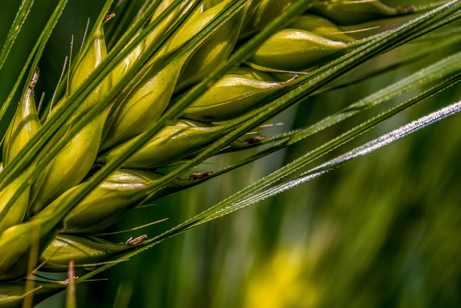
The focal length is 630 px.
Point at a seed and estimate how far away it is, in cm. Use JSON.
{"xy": [79, 143], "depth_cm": 3.5}
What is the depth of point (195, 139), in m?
0.04
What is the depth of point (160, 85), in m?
0.04
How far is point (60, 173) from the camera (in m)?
0.04
